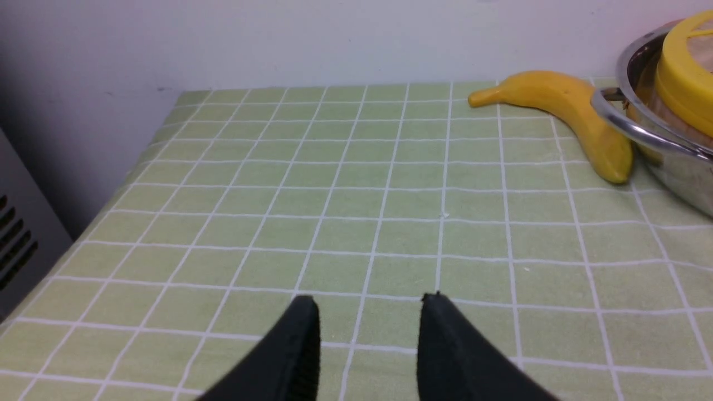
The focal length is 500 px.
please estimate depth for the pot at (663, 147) Looks like 311 mm.
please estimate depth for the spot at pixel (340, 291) Looks like 332 mm.
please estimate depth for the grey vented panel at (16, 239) Looks like 573 mm.
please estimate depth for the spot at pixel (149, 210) Looks like 430 mm.
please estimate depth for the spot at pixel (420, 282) Looks like 330 mm.
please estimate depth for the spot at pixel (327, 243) Looks like 371 mm.
